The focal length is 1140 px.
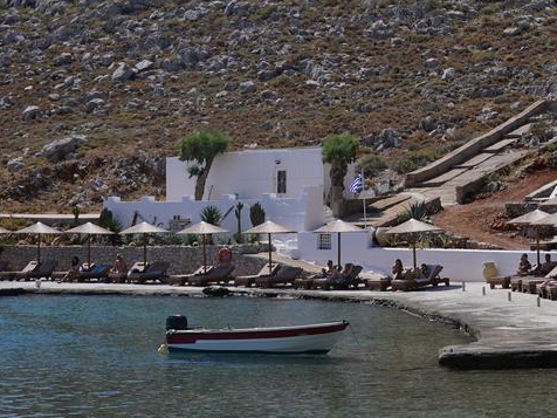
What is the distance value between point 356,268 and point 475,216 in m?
8.41

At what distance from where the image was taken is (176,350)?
23.8 m

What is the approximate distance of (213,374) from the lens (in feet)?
71.1

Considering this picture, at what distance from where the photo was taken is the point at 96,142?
6633cm

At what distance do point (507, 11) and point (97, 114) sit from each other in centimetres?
2748

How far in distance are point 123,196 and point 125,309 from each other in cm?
2465

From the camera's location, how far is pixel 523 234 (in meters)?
39.7

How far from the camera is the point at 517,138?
52.4m

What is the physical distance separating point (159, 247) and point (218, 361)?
2142cm

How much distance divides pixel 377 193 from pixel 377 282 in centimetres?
1359

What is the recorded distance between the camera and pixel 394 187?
162 ft

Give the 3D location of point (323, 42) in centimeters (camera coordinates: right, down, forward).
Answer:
(302, -1114, 7602)

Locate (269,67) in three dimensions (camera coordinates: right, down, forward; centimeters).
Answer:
(-57, -919, 7385)

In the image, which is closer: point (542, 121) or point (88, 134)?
point (542, 121)

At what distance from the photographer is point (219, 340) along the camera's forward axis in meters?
23.4

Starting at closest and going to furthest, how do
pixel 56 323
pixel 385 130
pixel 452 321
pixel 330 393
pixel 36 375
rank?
pixel 330 393 → pixel 36 375 → pixel 452 321 → pixel 56 323 → pixel 385 130

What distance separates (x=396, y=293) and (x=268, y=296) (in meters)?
4.86

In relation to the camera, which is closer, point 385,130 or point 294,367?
point 294,367

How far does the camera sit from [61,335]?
2854cm

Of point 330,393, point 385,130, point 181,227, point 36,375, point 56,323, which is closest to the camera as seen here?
point 330,393

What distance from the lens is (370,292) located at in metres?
34.5

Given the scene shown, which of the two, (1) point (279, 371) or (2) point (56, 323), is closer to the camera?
(1) point (279, 371)

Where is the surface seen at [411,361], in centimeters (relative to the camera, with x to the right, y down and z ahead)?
(249, 284, 2142)
